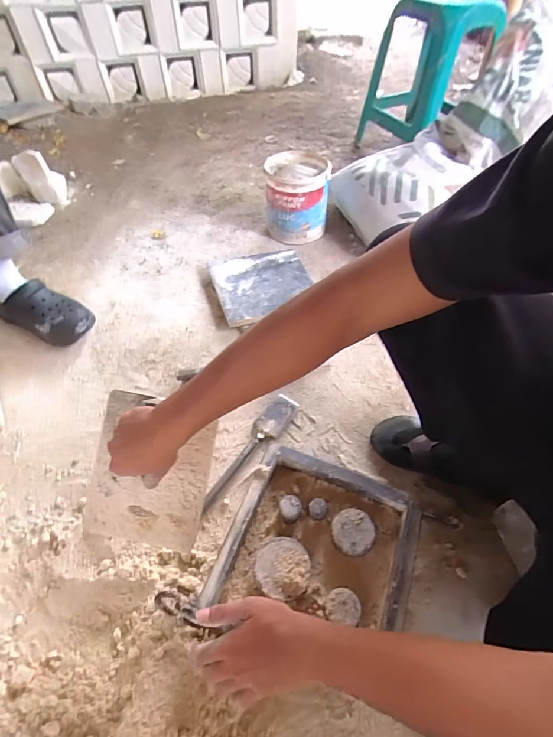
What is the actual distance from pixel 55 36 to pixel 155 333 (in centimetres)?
144.8

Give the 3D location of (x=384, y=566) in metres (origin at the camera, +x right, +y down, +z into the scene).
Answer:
(0.146, 0.269, 0.512)

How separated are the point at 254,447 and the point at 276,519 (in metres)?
0.188

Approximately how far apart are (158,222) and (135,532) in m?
0.927

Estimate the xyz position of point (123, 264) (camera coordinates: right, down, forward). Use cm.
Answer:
(-41.2, -27.9, 101.5)

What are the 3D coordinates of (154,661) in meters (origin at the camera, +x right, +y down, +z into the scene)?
(-0.155, 0.371, 0.479)

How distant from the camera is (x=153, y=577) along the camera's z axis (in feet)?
1.847

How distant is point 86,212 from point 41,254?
0.225m

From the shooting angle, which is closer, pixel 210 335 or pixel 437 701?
pixel 437 701

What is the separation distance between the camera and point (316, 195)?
1.024m

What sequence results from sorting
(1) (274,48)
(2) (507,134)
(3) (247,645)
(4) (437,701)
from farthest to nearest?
(1) (274,48)
(2) (507,134)
(3) (247,645)
(4) (437,701)

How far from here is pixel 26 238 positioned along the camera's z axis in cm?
73.3

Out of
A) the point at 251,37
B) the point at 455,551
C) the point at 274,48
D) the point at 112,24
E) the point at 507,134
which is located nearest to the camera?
the point at 455,551

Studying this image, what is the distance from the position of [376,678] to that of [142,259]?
3.375ft

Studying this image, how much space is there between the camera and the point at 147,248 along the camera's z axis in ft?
3.527

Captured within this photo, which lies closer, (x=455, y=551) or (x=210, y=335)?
(x=455, y=551)

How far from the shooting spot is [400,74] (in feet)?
6.930

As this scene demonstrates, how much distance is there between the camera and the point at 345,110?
71.79 inches

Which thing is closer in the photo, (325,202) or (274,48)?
(325,202)

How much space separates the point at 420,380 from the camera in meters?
0.542

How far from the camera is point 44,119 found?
60.56 inches

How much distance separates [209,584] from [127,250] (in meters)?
0.911

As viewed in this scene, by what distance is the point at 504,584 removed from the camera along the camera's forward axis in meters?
0.576
